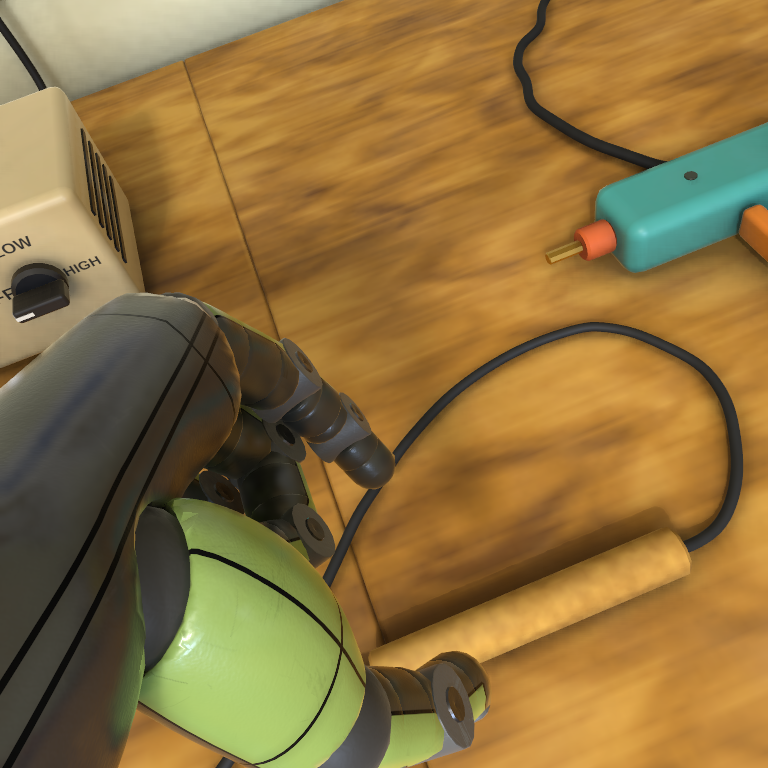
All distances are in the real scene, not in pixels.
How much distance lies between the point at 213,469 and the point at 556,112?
0.351 m

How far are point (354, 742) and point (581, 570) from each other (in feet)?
0.512

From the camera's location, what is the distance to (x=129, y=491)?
0.310 feet

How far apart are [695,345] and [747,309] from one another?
0.101ft

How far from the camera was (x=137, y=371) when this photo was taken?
0.362 ft

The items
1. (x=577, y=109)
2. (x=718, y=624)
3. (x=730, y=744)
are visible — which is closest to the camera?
(x=730, y=744)

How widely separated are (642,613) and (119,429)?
0.704 ft

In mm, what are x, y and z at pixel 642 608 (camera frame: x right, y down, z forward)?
(91, 79, 258)

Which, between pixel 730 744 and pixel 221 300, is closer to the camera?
pixel 730 744

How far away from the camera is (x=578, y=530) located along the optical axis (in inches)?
11.00

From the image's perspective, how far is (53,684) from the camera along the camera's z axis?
72 mm

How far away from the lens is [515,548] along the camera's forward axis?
0.280 metres

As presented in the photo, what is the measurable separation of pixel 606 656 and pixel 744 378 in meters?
0.132

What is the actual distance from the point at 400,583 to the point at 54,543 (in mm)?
213

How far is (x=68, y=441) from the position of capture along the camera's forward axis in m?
0.093

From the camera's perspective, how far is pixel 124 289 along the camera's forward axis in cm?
38.3

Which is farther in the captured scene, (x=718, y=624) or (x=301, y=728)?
(x=718, y=624)

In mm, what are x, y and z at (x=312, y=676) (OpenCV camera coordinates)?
(-10, 42, 104)

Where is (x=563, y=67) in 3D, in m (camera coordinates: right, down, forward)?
(0.113, -0.200, 0.464)

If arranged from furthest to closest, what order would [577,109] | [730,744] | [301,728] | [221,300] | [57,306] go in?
[577,109], [221,300], [57,306], [730,744], [301,728]

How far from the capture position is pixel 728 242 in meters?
0.351

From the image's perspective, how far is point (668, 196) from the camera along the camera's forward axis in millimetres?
332

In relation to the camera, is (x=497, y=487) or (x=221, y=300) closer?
(x=497, y=487)
